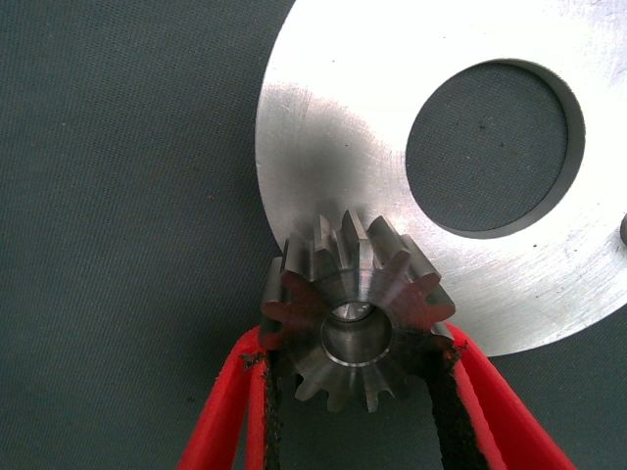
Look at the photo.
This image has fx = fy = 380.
### How far would I have to move to get from the shiny silver disc seen at (373, 127) to the planetary gear seen at (355, 328) in a straight line?
approximately 56 millimetres

### Distance to the shiny silver disc seen at (373, 127) exceeds distance to the planetary gear seen at (355, 328) by how much?
approximately 20 millimetres

### What depth would a depth sensor at the camera report for the spot at (464, 35)?
approximately 98 millimetres

### Which of these is closer to the viewer: the spot at (321, 283) or the spot at (602, 390)?
the spot at (321, 283)

### Please verify whether the lens is less than 60 millimetres from the spot at (197, 408). True or false?
false

### i need the depth for the spot at (328, 178)
approximately 111 millimetres

### Is the gap between the camera and the spot at (69, 361) smaller than 220 millimetres? True or false?
true

### What depth would a depth sensor at the camera report for the spot at (479, 88)?
approximately 107 millimetres

